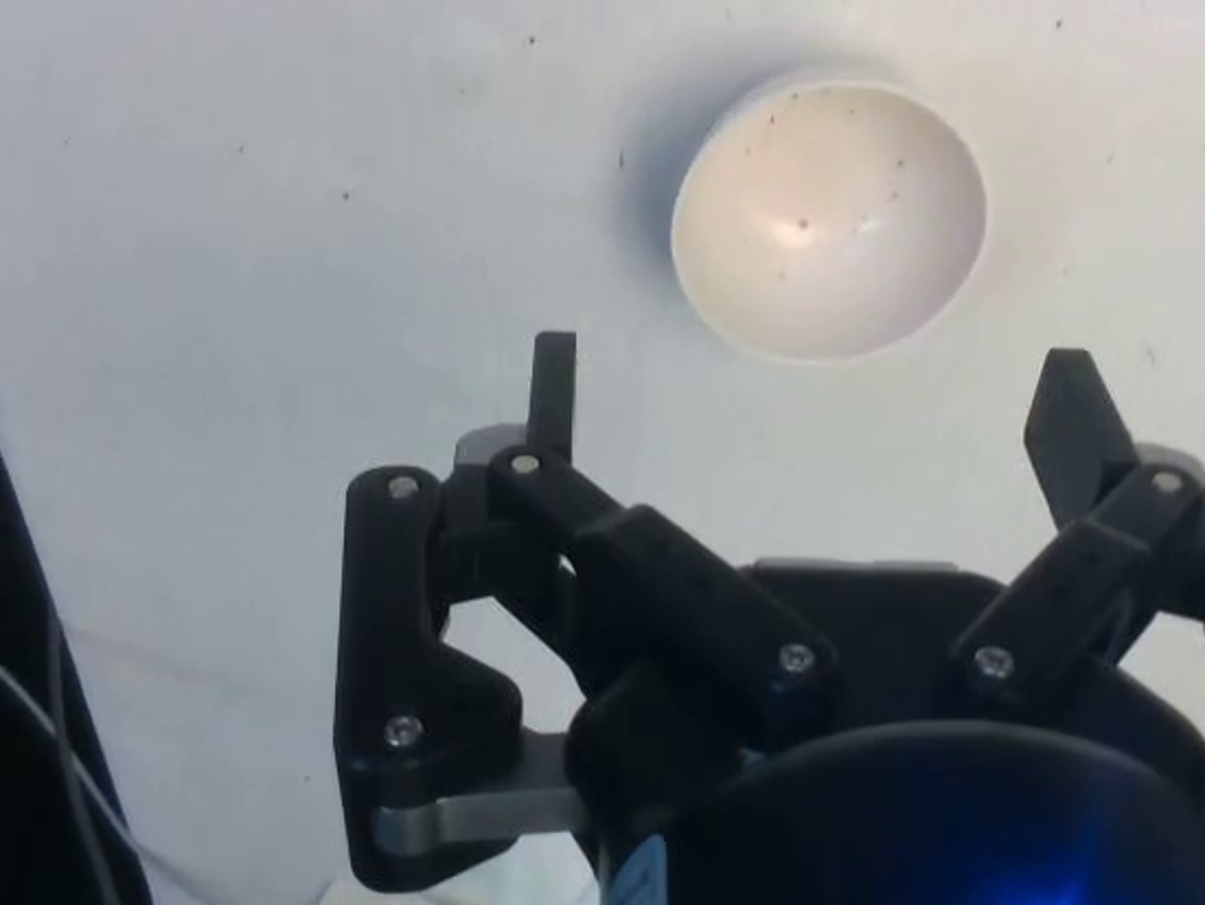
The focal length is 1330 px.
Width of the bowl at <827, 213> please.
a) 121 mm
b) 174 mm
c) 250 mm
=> a)
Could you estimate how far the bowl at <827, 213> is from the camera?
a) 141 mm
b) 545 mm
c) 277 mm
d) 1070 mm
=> b)
